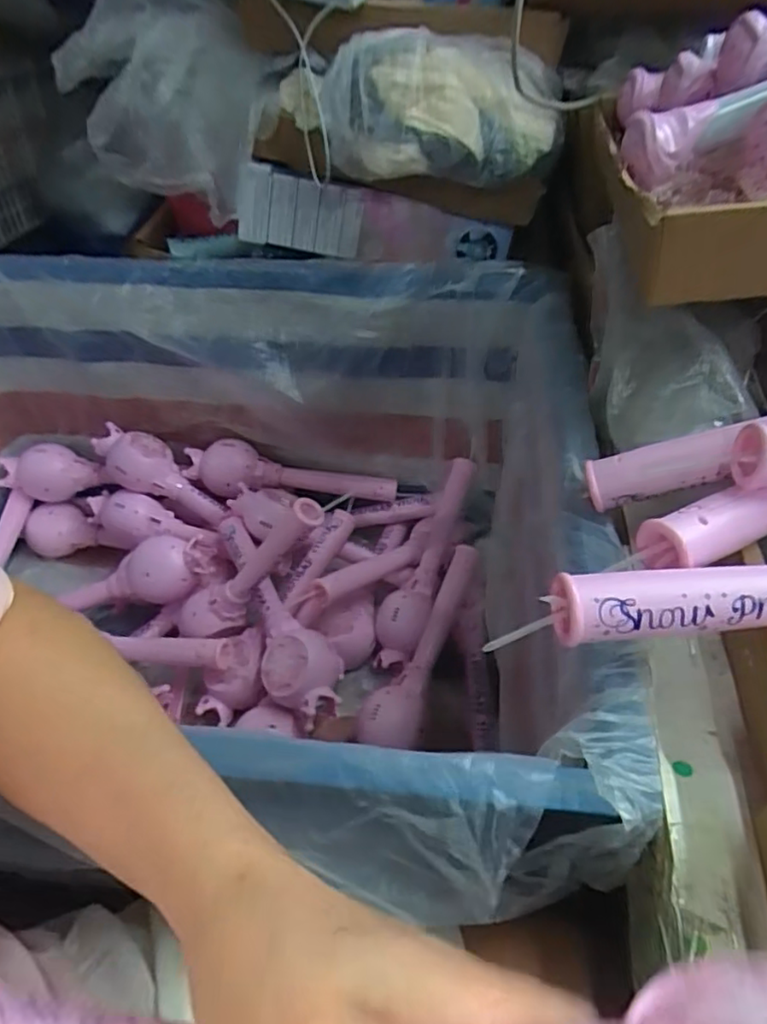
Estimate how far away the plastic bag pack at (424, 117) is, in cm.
66.7
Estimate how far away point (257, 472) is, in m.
0.89
